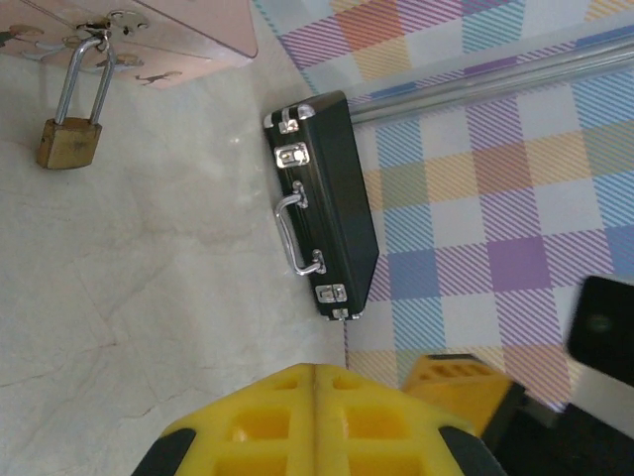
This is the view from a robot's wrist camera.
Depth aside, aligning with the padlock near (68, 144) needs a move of 13cm left and 3cm up.
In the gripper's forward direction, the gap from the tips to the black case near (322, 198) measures 39cm.
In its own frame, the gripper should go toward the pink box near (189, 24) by 7cm left and 9cm up.
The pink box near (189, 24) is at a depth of 21cm.
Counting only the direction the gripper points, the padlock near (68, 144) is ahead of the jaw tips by 14cm.
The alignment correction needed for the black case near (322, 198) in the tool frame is 1cm right and 9cm down.
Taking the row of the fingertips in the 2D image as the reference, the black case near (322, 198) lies above it.
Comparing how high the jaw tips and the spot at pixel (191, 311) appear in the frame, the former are lower.
